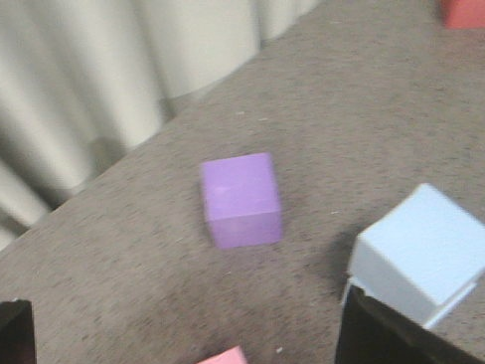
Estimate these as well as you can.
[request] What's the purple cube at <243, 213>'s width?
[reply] 6.1 cm.
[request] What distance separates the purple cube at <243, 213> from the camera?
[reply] 39.3 cm.
